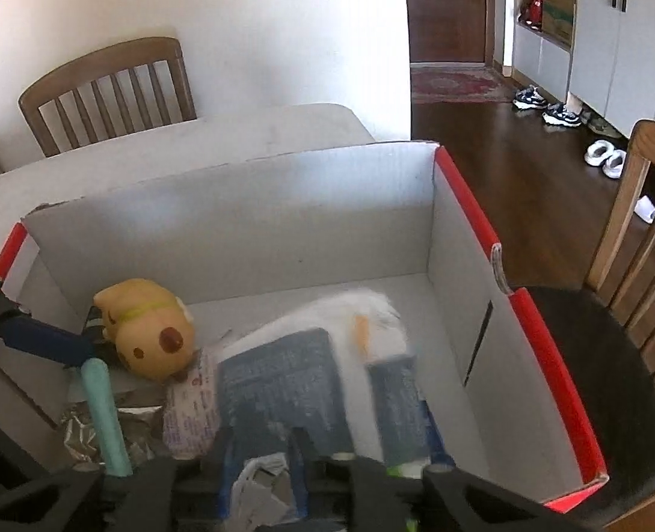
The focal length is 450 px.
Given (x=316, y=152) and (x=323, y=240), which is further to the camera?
(x=323, y=240)

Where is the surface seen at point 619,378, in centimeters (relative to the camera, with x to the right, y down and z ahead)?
(47.3, 15.3, 59.1)

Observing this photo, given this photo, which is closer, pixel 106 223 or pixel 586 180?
pixel 106 223

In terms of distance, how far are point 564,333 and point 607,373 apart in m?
0.099

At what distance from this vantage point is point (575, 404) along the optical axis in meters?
0.136

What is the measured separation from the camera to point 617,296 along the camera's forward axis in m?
0.678

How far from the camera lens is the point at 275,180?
0.882ft

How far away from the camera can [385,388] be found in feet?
0.591

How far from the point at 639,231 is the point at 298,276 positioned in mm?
1753

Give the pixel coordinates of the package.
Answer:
(284, 385)

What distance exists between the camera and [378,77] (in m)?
1.198

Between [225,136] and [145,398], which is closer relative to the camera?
[145,398]

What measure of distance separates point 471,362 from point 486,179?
1.669 m

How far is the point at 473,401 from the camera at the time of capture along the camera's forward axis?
24.4 cm

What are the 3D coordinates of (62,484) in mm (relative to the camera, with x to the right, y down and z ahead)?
(-50, 41, 67)

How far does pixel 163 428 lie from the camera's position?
8.43 inches

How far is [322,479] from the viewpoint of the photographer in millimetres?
95

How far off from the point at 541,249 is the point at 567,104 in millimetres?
1188
